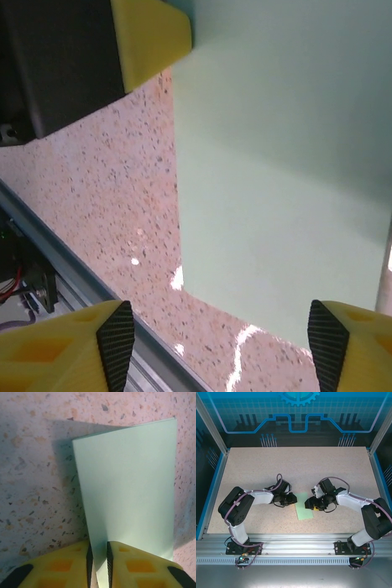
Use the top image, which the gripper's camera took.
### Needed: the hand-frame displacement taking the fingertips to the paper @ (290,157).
2.8 cm right, 2.8 cm up, 5.4 cm forward

